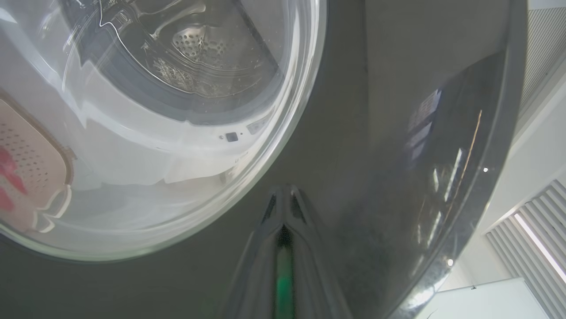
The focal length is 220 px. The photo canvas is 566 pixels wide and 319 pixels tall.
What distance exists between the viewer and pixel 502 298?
1358 mm

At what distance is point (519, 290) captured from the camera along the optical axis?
1384 mm
